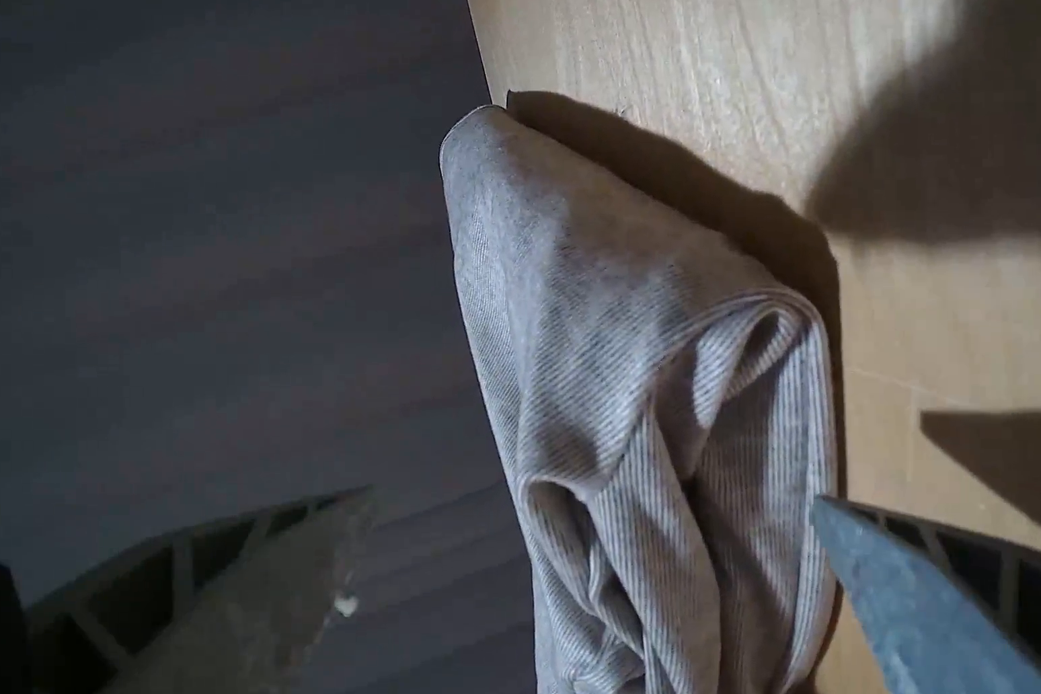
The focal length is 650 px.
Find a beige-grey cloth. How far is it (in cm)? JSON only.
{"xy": [653, 379], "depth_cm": 13.8}
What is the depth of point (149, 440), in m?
0.876
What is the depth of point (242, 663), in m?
0.071
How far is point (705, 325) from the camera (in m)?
0.134
